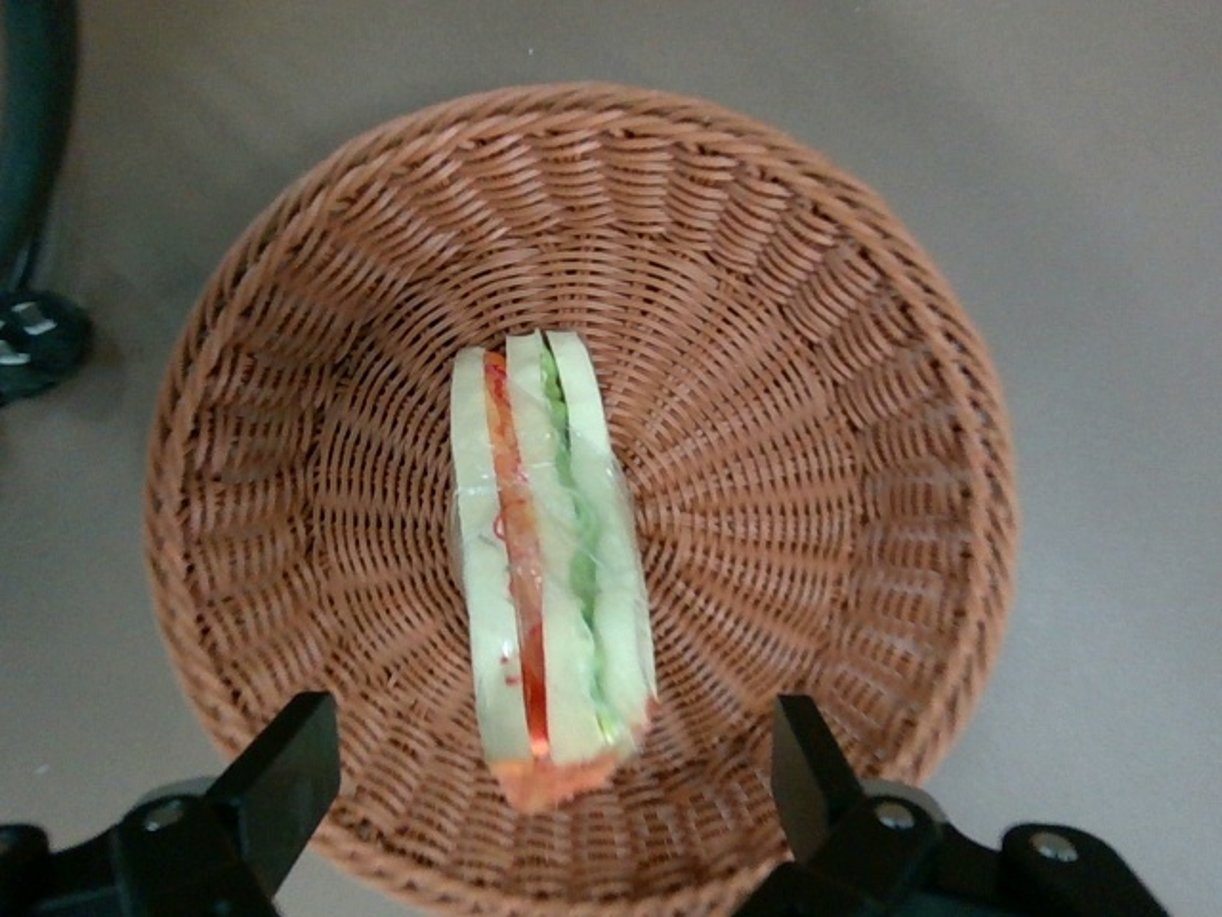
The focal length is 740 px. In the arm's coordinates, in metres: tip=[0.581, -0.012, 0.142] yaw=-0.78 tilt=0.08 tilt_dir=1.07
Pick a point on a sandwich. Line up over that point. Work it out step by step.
Sandwich: at (545, 604)
Going straight down, the gripper lands at: (569, 670)
Error right in the picture: about -0.007 m
Error up in the picture: about 0.014 m
Picture right, in the arm's axes = (cos(yaw), sin(yaw)) = (cos(-0.78), sin(-0.78)) = (0.711, -0.703)
Picture up, in the arm's axes = (-sin(yaw), cos(yaw)) = (0.703, 0.711)
Move = error right * picture right + error up * picture up = -0.007 * (0.711, -0.703) + 0.014 * (0.703, 0.711) = (0.005, 0.015) m
New position = tip + move = (0.581, -0.012) + (0.005, 0.015) = (0.586, 0.003) m
Distance to move = sqrt(0.005^2 + 0.015^2) = 0.016 m
Lined up to begin with (within 0.02 m)? 0.016 < 0.02, so yes
